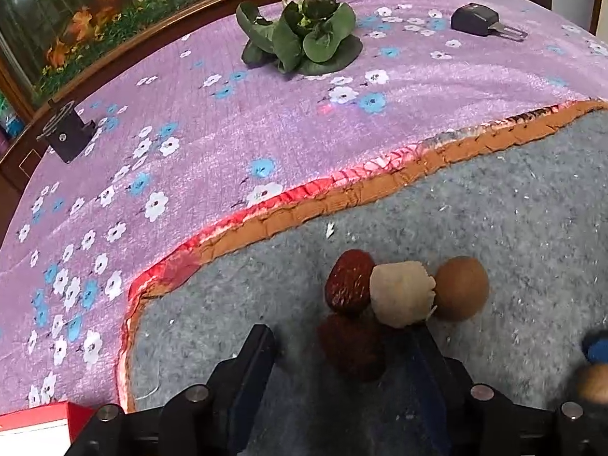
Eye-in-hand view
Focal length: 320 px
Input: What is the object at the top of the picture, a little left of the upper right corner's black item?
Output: It is a leafy green vegetable that looks like a small bok choy.
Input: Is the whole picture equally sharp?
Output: No, the picture is somewhat soft, and the gripper's dark fingers at the bottom look blurry.
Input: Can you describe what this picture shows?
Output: A black gripper reaches toward a small cluster of reddish, pale and brown items on a grey felt mat, with a purple flowered cloth and a leafy green vegetable behind them.
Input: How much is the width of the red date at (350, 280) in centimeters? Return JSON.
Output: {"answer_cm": 1.7}
